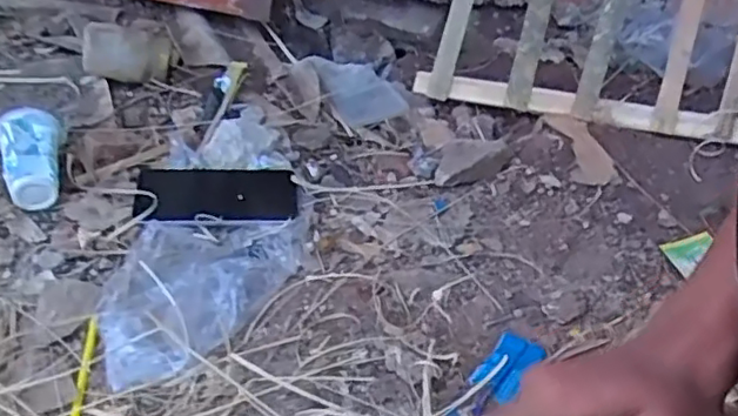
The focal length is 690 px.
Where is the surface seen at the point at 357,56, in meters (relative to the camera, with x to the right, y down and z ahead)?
(-0.017, -0.233, 1.056)

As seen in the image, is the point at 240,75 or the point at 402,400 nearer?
the point at 402,400

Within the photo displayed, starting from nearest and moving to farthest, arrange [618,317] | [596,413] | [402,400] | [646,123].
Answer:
[596,413]
[402,400]
[618,317]
[646,123]

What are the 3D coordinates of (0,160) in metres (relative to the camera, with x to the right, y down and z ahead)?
(-0.380, -0.049, 0.707)

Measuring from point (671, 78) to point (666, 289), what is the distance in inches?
10.71

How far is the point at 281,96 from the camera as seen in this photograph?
885 millimetres

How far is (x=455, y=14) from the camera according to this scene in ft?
2.816

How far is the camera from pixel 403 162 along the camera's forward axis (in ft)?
2.559

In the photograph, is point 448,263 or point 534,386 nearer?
point 534,386

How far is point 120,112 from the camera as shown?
79.2cm

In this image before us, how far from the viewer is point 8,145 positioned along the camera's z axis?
0.684 meters

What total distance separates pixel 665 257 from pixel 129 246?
0.510m

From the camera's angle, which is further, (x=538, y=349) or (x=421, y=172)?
(x=421, y=172)

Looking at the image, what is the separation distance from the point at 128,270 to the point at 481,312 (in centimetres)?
31.1

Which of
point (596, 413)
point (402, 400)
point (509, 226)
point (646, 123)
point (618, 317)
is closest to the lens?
point (596, 413)

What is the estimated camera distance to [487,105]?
2.803 feet

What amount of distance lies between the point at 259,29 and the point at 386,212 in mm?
416

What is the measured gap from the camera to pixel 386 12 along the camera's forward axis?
3.841ft

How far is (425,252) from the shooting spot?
64.9 centimetres

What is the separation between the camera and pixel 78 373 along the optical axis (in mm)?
515

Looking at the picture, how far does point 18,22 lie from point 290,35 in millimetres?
390

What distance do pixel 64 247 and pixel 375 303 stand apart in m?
0.296

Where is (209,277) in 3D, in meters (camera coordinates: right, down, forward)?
(-0.140, 0.061, 0.601)
